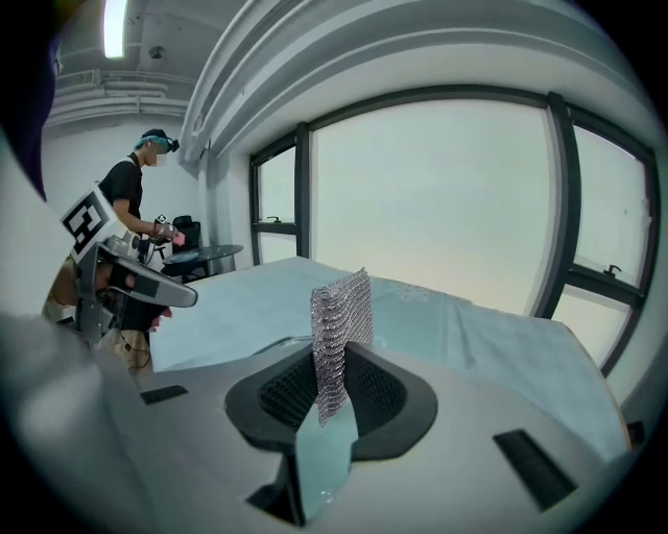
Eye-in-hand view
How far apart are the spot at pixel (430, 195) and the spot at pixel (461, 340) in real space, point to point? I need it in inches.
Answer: 29.1
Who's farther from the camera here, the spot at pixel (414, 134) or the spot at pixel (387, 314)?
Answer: spot at pixel (414, 134)
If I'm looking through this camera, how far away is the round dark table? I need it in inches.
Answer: 49.8
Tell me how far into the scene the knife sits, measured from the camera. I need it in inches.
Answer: Not found.
